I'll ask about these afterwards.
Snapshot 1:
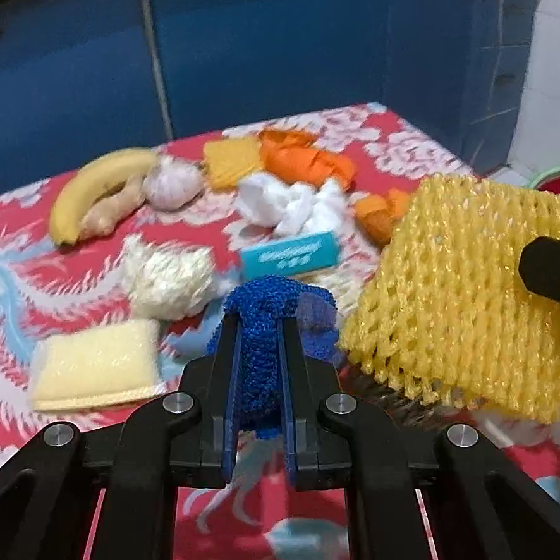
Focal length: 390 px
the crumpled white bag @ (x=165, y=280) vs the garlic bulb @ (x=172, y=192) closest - the crumpled white bag
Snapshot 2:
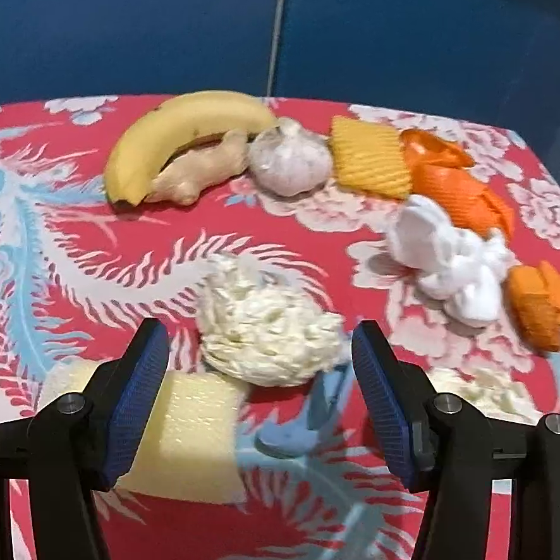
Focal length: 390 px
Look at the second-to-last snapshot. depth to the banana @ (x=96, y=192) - 35.0 cm
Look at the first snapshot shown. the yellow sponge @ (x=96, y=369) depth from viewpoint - 20.1 cm
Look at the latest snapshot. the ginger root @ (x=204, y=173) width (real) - 2.7 cm
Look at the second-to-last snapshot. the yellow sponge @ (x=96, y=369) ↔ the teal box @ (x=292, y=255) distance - 13.1 cm
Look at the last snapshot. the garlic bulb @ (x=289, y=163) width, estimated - 5.1 cm
